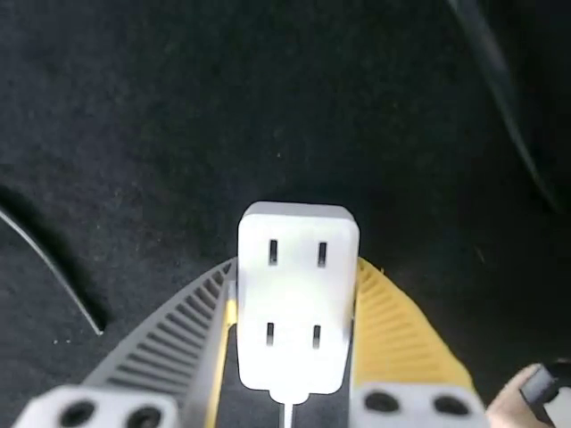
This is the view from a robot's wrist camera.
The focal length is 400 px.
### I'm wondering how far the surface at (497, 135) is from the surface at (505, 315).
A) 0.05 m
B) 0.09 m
A

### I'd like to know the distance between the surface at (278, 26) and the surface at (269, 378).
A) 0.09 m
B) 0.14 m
A

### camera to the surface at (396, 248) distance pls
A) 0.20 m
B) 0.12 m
B

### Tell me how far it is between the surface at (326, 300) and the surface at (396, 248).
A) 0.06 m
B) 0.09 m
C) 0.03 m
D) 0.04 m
C

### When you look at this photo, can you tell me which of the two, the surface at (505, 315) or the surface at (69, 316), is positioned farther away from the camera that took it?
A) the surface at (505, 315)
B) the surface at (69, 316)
B

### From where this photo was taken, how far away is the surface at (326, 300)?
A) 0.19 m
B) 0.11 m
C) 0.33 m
B

